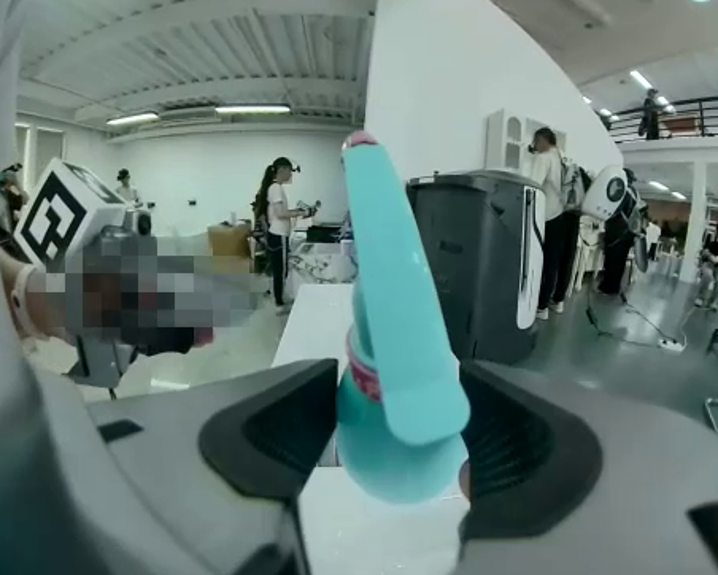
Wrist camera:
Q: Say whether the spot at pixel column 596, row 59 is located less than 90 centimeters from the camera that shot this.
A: No.
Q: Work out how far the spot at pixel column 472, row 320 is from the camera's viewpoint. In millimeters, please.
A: 993 millimeters.
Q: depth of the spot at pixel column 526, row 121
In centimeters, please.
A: 164.4 centimeters.
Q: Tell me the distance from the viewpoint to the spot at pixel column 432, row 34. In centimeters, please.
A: 136.4 centimeters.
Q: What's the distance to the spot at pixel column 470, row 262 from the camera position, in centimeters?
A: 94.7 centimeters.
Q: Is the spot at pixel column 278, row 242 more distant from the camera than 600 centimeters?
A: No.
